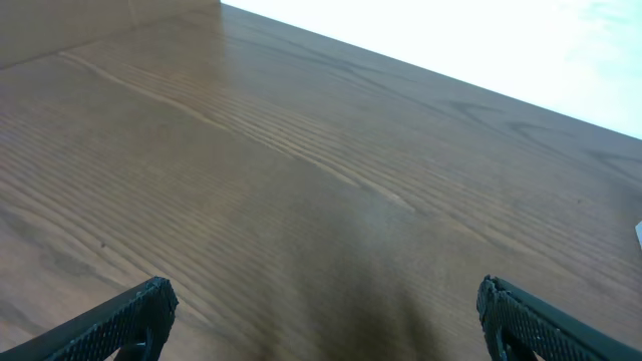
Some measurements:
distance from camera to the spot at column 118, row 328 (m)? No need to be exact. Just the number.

0.07

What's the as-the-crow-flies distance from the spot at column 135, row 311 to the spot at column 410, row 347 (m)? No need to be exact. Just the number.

0.20

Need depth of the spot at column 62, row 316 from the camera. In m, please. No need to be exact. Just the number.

0.21

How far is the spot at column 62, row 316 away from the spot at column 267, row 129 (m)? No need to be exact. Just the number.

0.25

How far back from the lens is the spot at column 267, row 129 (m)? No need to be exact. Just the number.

0.38

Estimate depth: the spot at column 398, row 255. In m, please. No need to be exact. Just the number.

0.28

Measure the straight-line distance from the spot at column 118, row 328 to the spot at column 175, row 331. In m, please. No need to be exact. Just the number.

0.16

